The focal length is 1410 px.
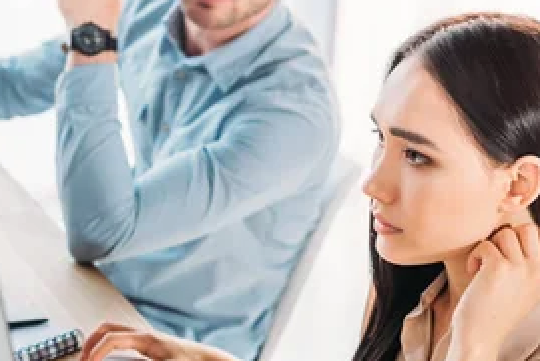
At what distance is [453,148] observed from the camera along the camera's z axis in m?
1.37

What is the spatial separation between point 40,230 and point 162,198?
21cm

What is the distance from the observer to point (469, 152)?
1370 mm

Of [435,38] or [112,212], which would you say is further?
[112,212]

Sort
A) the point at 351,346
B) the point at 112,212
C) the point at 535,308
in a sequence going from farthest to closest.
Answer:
the point at 351,346
the point at 112,212
the point at 535,308

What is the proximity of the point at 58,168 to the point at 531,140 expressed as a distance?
89cm

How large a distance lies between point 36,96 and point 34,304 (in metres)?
0.66

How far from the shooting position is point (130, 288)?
220 cm

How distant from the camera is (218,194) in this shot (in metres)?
2.04

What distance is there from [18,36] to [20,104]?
4.81ft

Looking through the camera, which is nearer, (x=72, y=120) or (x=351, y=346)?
(x=72, y=120)

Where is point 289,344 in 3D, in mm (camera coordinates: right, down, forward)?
(48, 391, 3363)

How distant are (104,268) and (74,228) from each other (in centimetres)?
27

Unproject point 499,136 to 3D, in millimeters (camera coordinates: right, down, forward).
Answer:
(218, -41, 1359)

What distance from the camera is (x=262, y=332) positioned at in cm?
223

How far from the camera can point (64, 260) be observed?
6.57 ft

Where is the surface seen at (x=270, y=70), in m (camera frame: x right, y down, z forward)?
(0.00, -0.17, 2.17)

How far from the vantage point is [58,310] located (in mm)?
1839

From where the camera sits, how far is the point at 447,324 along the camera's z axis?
59.3 inches

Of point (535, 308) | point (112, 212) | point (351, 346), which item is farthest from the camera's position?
point (351, 346)

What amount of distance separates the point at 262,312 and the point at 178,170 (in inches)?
11.9

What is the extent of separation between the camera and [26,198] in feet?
7.16

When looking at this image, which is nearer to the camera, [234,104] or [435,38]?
[435,38]
